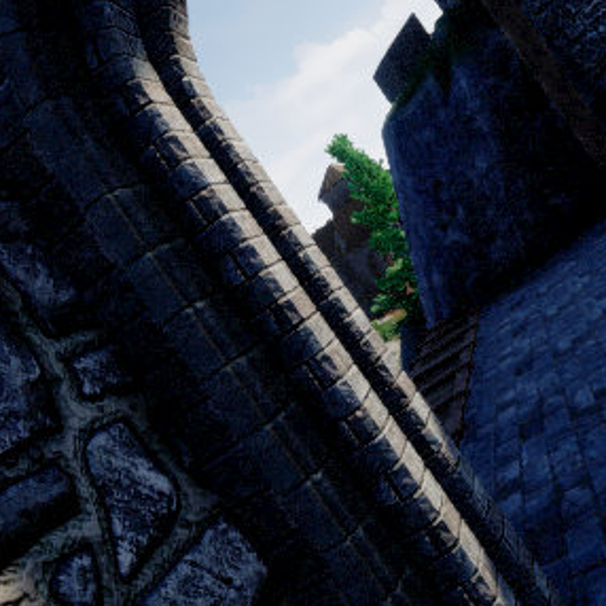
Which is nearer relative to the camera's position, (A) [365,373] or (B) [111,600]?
(B) [111,600]

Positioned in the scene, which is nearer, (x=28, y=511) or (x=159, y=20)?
(x=28, y=511)

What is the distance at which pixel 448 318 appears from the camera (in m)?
11.2

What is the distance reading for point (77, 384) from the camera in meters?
2.07

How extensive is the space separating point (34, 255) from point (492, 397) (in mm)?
4461

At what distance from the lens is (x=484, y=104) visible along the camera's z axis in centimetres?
1050

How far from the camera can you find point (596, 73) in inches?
463

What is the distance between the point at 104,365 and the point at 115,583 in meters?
0.71

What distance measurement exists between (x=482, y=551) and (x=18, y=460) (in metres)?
1.45

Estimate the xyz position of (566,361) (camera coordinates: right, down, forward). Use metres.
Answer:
(2.13, 0.46, 5.40)

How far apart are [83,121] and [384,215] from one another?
21.4 m

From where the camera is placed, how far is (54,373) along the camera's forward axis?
79.5 inches

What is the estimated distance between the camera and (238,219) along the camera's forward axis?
2.13 m

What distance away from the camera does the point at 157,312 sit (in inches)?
77.2

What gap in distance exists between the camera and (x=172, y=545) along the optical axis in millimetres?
2015

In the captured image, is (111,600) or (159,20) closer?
(111,600)

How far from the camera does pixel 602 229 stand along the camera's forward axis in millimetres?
9918

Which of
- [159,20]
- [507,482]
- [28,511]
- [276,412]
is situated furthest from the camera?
[507,482]

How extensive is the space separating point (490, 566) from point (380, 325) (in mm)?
42580

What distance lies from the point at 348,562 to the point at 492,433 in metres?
3.32

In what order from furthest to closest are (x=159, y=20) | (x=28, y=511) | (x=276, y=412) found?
(x=159, y=20), (x=276, y=412), (x=28, y=511)

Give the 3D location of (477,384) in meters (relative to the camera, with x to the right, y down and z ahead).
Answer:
(1.70, 0.78, 6.51)

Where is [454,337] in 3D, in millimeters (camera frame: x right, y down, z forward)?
(2092, 471, 9240)
